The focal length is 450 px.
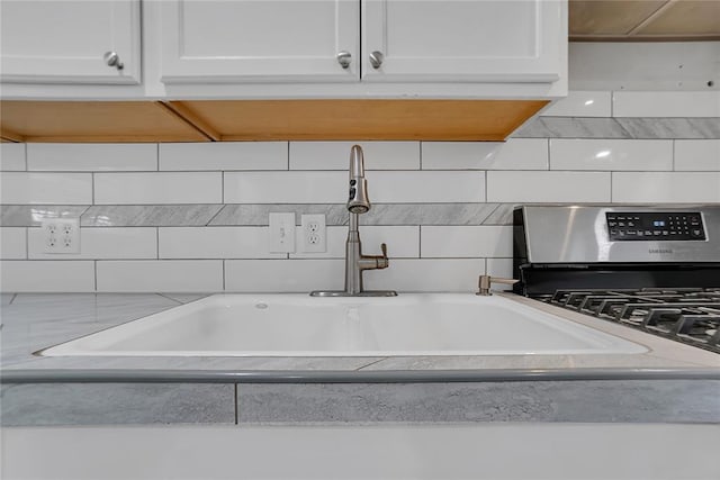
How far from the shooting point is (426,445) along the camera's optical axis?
49cm

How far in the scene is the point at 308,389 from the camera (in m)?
0.48

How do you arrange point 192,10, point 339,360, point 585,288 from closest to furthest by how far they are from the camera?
point 339,360 < point 192,10 < point 585,288

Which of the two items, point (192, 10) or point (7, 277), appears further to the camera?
point (7, 277)

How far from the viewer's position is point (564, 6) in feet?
2.85

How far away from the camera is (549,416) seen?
48cm

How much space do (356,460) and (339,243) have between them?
0.73m

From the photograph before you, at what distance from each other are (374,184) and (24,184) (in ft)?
3.03

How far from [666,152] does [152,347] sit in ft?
4.38

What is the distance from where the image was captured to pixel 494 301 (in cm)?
100

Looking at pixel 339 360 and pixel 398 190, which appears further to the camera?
pixel 398 190

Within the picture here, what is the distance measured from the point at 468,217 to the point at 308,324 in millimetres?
509

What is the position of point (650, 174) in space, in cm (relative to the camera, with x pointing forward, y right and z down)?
(122, 79, -18)

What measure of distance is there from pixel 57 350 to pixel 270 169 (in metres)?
0.72

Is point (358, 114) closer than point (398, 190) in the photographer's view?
Yes

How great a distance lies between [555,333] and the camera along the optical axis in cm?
71

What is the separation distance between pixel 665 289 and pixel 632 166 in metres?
0.35

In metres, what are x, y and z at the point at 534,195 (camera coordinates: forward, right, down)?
(1.20, 0.47, -0.12)

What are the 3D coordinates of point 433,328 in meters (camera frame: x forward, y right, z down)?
(1.00, 0.17, 0.20)

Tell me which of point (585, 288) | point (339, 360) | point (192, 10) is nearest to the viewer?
point (339, 360)

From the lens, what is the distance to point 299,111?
3.23 feet

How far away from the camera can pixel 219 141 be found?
1177 millimetres

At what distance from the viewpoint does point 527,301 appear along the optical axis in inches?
38.2
